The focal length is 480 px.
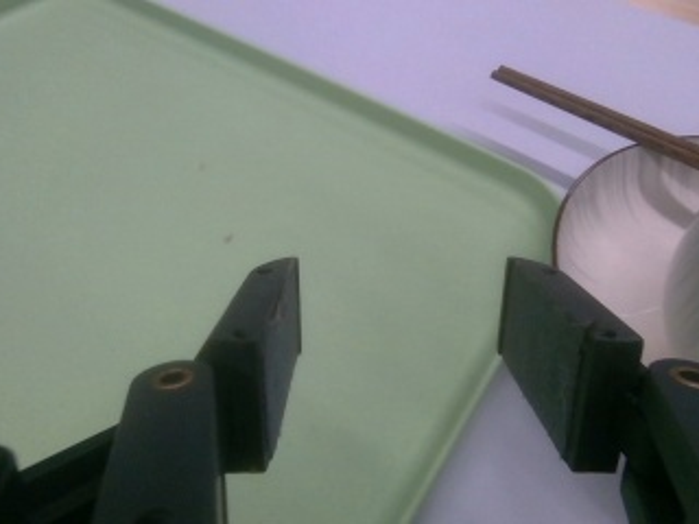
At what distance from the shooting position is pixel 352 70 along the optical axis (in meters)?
0.276

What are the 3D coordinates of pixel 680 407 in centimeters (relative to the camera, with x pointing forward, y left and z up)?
(6.0, -4.3, -1.9)

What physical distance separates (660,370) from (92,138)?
26.5 centimetres

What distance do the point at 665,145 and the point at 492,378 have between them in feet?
0.429

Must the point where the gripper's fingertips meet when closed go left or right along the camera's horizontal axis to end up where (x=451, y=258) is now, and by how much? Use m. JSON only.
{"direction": "right", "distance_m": 0.033}

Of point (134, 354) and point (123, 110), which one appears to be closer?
point (134, 354)

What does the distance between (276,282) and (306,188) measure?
5.75 inches

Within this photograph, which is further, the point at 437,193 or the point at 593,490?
the point at 437,193

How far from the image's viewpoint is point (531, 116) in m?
0.260

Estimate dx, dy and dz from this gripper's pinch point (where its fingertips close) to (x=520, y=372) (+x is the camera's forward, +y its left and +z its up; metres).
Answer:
(-0.019, -0.023, -0.015)

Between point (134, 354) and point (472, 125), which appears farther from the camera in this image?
point (472, 125)

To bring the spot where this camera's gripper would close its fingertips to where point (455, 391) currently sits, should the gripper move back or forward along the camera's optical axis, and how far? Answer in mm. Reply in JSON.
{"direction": "forward", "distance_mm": 62}

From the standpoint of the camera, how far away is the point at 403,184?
22.8 centimetres

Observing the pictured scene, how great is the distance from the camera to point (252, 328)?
0.075 meters

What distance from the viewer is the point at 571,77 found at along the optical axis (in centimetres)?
26.9

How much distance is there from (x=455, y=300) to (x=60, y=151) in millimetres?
209

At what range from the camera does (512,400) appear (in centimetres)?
17.6

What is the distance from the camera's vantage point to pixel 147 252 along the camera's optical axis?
0.689 ft

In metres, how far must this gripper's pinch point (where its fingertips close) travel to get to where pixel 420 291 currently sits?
0.086

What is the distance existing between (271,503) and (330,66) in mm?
231

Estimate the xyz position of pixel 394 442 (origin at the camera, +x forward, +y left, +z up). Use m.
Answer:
(0.163, -0.016, -0.062)

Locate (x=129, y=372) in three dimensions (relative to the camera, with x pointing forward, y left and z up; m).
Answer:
(0.180, 0.083, -0.042)

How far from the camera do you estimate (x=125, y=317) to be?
19.3 centimetres

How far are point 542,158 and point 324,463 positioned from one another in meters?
0.183

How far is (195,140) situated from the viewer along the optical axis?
0.246 meters
